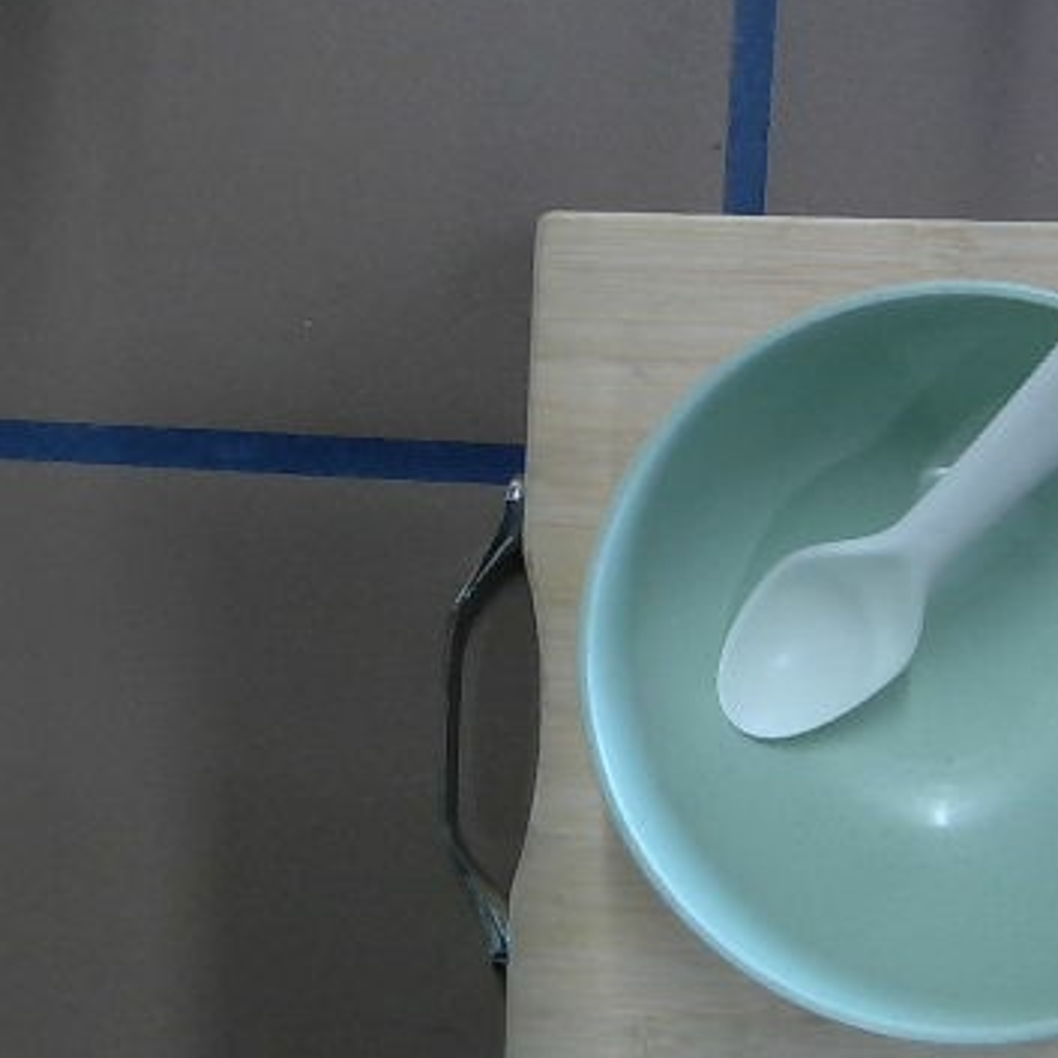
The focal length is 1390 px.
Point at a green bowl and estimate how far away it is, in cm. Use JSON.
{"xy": [1008, 852], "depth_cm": 28.6}
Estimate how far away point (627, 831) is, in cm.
25.2
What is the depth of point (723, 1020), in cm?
32.2
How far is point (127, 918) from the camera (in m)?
0.343
